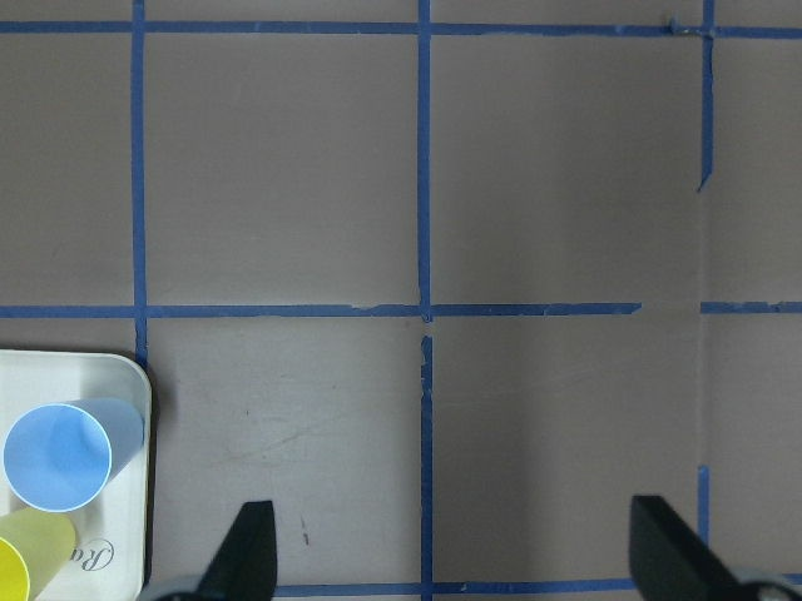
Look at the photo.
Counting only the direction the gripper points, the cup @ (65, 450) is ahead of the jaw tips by 11.5in.
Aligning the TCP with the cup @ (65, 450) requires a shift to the left.
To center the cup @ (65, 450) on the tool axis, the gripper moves 11.2in left and 3.7in down.
